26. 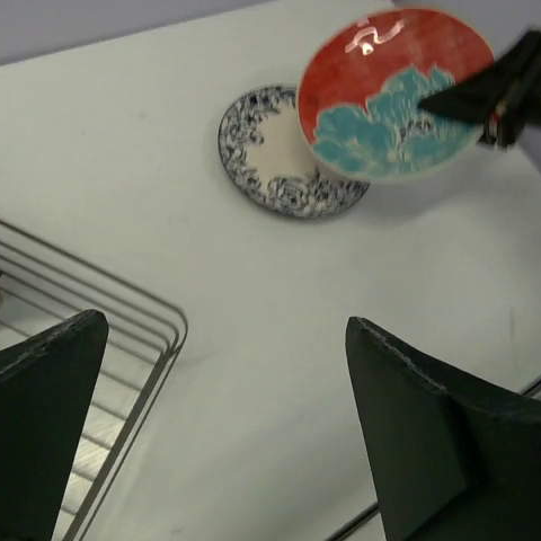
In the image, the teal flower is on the right.
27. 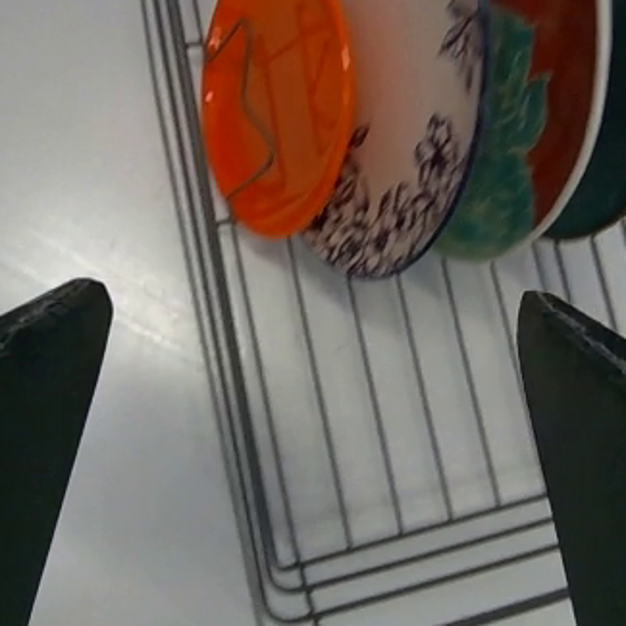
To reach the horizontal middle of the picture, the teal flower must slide left.
